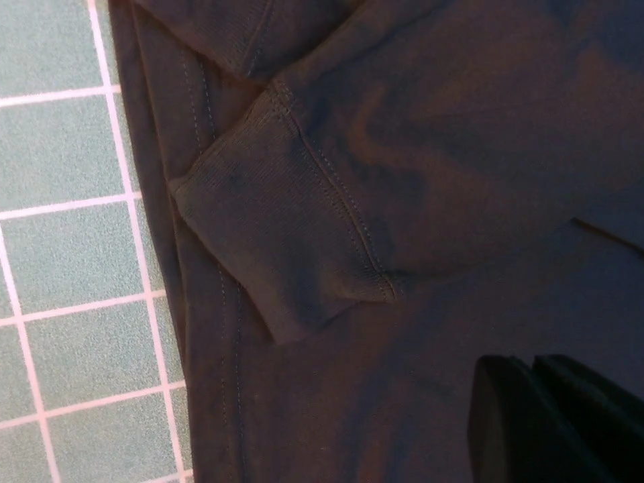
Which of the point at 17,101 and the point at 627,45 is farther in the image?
the point at 627,45

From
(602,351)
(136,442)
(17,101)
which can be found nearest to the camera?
(17,101)

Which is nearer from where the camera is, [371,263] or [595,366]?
[371,263]

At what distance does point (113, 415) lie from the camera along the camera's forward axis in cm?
24.0

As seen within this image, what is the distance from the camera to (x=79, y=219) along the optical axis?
224 millimetres

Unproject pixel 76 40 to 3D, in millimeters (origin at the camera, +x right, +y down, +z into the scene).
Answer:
(-87, -71, 213)

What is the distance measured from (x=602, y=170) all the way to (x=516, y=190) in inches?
1.64

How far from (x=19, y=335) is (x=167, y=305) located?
0.182 ft

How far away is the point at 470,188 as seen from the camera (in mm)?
260

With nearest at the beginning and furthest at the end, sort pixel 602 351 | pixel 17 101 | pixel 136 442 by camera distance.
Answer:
pixel 17 101
pixel 136 442
pixel 602 351

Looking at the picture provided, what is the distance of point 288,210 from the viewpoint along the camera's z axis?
9.40 inches

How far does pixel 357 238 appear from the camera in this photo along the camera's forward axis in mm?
250

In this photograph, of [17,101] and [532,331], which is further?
[532,331]

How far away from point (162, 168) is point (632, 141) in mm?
204

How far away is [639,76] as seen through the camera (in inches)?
10.71

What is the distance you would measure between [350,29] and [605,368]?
0.197m

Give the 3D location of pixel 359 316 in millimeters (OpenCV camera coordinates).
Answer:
(16, 32, 258)

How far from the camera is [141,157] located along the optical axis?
0.734ft

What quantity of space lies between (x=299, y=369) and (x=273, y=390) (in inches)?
0.55

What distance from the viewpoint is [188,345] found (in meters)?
0.238

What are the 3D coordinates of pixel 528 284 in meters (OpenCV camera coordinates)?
(0.092, 0.019, 0.276)

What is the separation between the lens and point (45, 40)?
21.0 cm

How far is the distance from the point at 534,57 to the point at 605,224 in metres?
0.082
